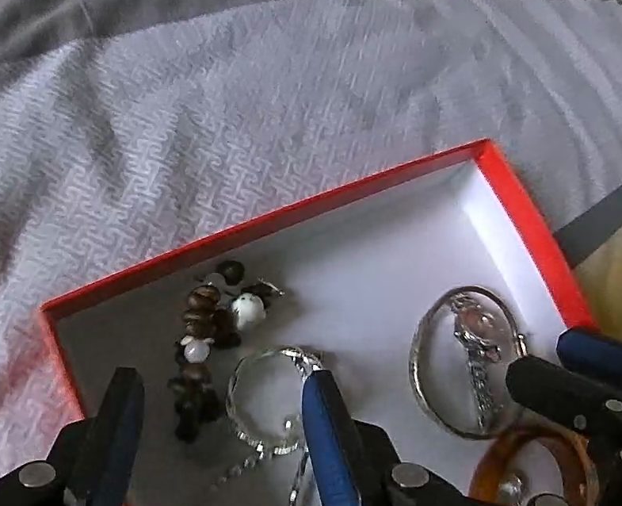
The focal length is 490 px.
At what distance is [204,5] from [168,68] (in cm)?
5.4

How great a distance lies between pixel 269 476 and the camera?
0.543 feet

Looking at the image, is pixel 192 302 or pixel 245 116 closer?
pixel 192 302

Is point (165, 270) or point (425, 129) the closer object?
point (165, 270)

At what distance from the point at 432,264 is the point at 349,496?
6.26 inches

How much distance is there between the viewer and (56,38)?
0.665 ft

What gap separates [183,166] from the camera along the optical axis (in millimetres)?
201

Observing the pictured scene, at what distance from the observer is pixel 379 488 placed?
7.8cm

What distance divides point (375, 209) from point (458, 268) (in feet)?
0.176

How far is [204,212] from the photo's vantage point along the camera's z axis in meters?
0.196

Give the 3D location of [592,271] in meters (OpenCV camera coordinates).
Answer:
(0.174, 0.011, 0.264)

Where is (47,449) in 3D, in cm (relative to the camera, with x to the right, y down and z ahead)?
(-8.7, 6.8, 14.0)

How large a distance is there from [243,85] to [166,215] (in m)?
0.080

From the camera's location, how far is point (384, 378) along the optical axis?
0.643ft

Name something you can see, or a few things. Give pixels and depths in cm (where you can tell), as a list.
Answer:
- striped bedspread [133,18]: 22.2 cm
- beaded bracelet [204,343]

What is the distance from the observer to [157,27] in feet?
0.736

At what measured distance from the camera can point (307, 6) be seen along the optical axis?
26.1cm

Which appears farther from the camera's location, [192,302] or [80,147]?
[80,147]
